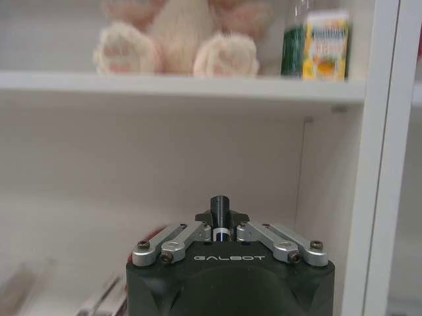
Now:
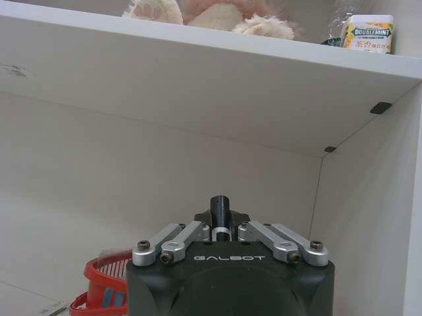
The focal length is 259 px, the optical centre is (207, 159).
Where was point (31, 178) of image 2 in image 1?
[54, 183]
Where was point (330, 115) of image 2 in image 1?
[299, 111]
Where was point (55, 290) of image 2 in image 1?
[106, 264]
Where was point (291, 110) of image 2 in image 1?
[265, 110]
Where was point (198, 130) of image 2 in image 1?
[187, 116]
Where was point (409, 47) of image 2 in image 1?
[359, 56]
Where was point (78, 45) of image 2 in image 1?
[65, 96]
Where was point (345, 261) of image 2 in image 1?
[319, 226]
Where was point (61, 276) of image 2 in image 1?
[107, 254]
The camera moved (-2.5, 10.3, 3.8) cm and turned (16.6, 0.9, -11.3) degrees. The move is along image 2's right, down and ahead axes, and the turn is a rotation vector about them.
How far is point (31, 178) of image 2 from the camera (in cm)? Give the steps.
In image 1: (54, 183)
Lens distortion: small
With the camera's turn undone = (54, 183) rotated by (-16.6, -0.9, 11.3) degrees = (30, 229)
Parallax in y = 229 - 178 = 51 px
Pixels from centre = 229 - 159 = 70 px
Depth = (focal length * move down - pixels from centre * move ahead) / parallax = (259 * 10.3 - 70 * 3.8) / 51 = (2667.7 - 266) / 51 = 2401.7 / 51 = 47.1 cm
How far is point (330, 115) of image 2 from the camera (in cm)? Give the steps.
In image 1: (299, 111)
Lens distortion: small
With the camera's turn undone = (299, 111) rotated by (-16.6, -0.9, 11.3) degrees = (294, 205)
Parallax in y = 205 - 115 = 90 px
Pixels from centre = 205 - 159 = 46 px
Depth = (focal length * move down - pixels from centre * move ahead) / parallax = (259 * 10.3 - 46 * 3.8) / 90 = (2667.7 - 174.8) / 90 = 2492.9 / 90 = 27.7 cm
